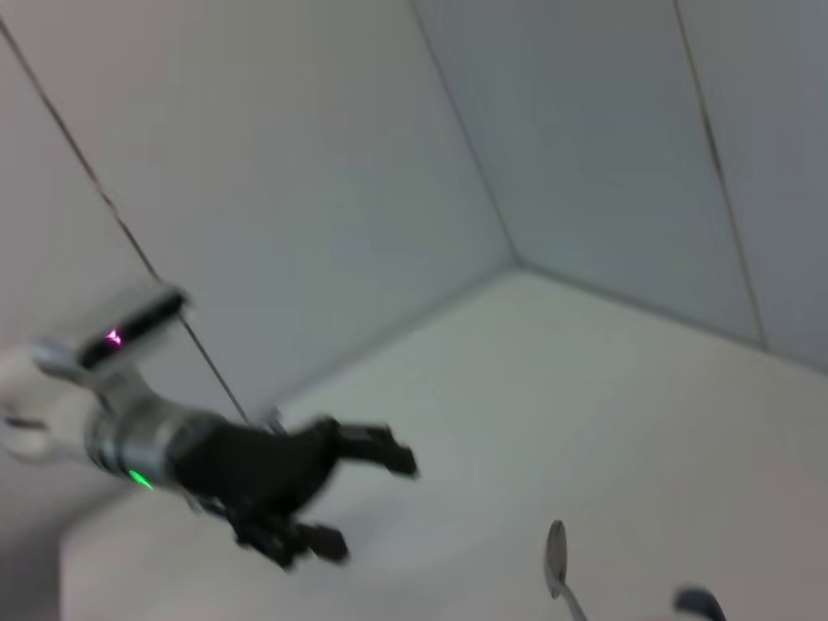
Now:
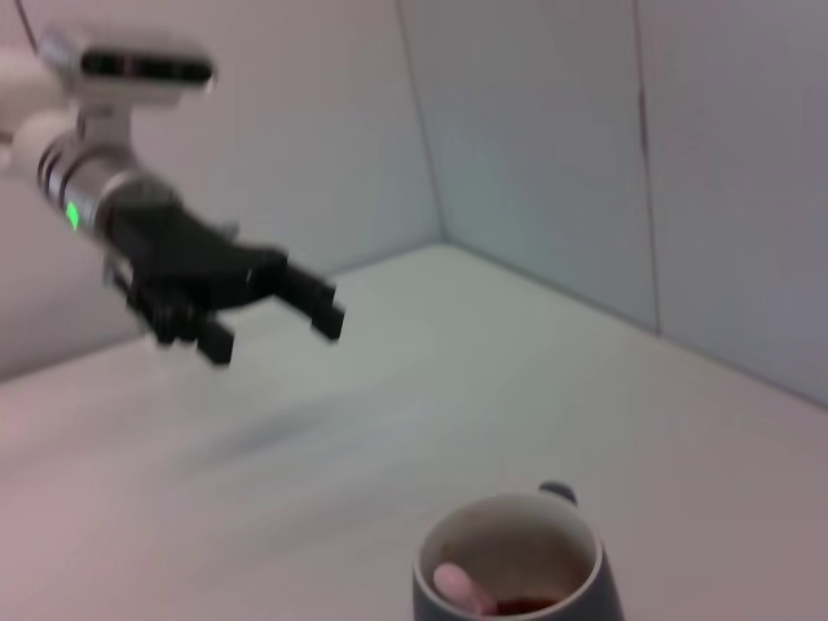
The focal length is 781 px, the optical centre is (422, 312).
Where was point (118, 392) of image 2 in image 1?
hidden
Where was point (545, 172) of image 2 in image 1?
[609, 197]
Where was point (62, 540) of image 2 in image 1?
out of view
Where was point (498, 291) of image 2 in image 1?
[584, 320]
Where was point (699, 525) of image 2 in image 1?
out of view
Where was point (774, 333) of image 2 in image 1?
out of view
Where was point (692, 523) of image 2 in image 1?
out of view
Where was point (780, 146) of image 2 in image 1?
out of view
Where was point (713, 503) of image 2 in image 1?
out of view
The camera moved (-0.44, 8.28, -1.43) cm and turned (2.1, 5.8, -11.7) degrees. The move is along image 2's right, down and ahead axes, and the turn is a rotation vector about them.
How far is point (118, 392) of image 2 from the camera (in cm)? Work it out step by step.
In image 1: hidden, so can't triangulate
Estimated depth ≈ 74.9 cm
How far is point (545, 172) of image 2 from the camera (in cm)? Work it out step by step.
In image 1: (609, 197)
Lens distortion: small
Corrected for the turn = (609, 197) rotated by (-2.1, -5.8, 11.7) degrees = (543, 259)
Parallax in y = 259 − 172 = 87 px
Pixels from centre = 259 − 312 = -53 px
Depth = (focal length × move down − pixels from centre × move ahead) ÷ parallax = (781 × 8.28 − (-53) × (-1.43)) ÷ 87 = (6466.68 − 75.79) ÷ 87 = 6390.89 ÷ 87 = 73.5 cm
